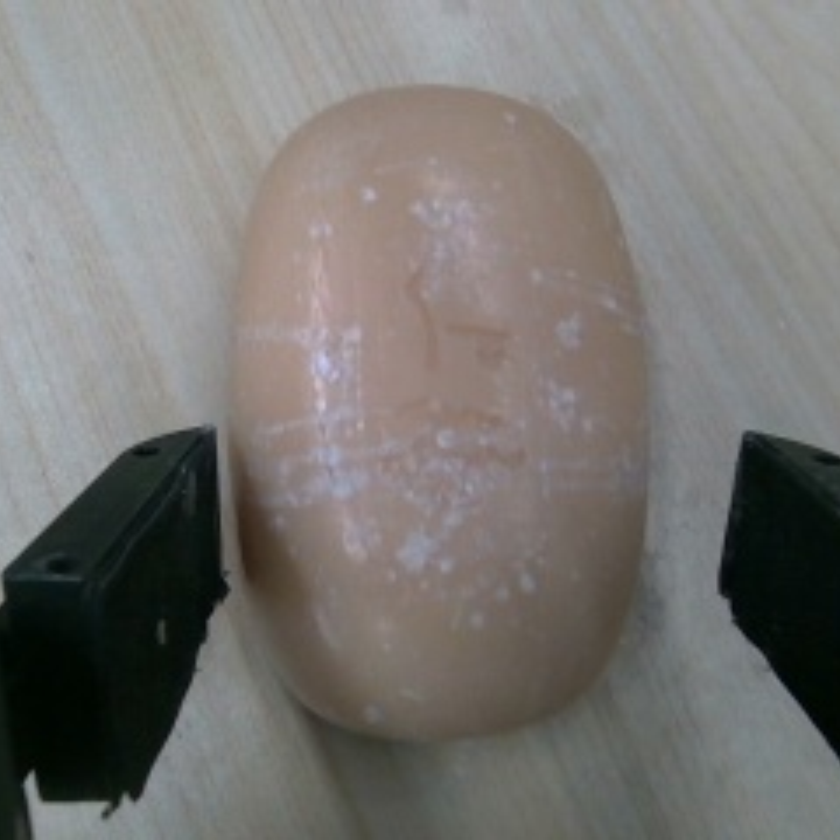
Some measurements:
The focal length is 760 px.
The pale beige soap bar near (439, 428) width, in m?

I'd say 0.054 meters.

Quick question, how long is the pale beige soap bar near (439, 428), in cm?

I'd say 8.8 centimeters.

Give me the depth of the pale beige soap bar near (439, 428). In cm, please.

9.4 centimeters, roughly.

